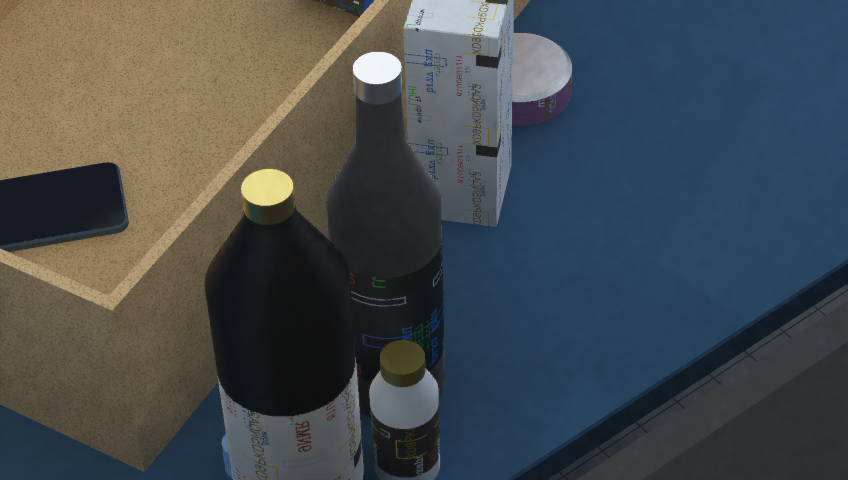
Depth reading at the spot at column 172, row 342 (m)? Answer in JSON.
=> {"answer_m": 1.37}
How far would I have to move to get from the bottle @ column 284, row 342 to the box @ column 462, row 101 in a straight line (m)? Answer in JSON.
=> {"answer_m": 0.35}
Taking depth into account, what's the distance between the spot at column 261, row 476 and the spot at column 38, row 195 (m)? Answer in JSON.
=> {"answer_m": 0.40}
